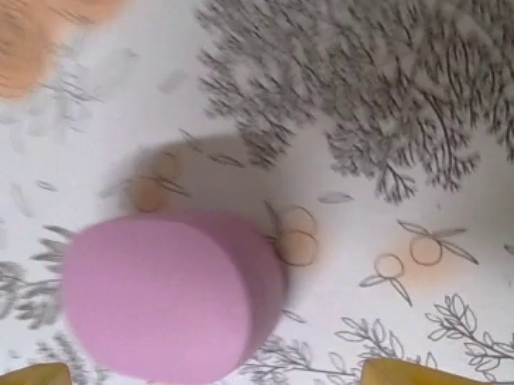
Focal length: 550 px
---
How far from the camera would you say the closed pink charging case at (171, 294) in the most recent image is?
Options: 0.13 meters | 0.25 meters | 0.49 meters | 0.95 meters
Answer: 0.13 meters
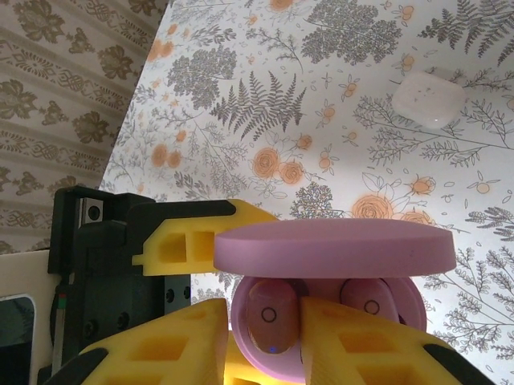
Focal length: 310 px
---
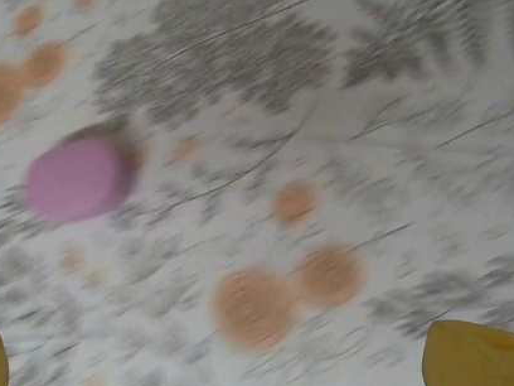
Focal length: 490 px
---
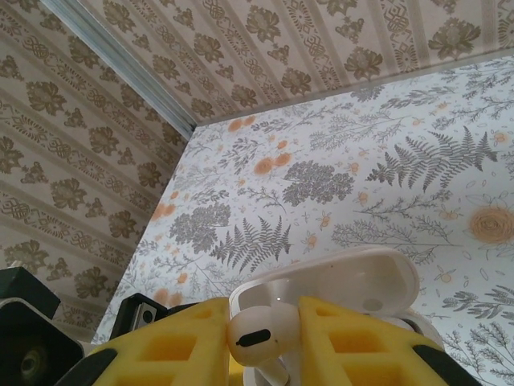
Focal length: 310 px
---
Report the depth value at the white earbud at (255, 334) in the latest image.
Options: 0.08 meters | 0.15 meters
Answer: 0.08 meters
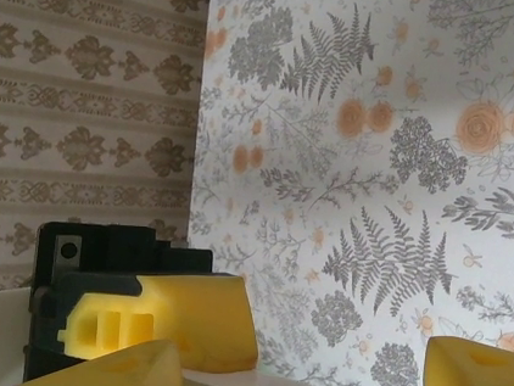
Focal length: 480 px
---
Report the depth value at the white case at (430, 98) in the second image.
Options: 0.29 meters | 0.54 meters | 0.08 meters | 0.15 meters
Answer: 0.29 meters
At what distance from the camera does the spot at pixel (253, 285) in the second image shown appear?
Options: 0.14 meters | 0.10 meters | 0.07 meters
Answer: 0.10 meters
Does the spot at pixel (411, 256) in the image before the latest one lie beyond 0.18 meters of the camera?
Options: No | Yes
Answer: Yes
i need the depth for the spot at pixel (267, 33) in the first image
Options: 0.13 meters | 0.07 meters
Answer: 0.13 meters
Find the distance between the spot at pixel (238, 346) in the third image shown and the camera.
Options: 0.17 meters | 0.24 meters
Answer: 0.24 meters
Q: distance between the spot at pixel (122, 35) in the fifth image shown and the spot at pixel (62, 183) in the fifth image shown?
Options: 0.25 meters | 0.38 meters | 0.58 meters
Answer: 0.25 meters
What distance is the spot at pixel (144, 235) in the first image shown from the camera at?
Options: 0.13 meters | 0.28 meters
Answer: 0.13 meters
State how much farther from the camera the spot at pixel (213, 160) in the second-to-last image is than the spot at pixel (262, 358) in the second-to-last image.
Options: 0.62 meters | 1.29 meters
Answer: 0.62 meters
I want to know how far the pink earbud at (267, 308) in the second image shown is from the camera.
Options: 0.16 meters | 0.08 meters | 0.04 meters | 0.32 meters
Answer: 0.08 meters
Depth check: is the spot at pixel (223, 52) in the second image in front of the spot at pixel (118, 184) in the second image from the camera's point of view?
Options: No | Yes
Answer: Yes
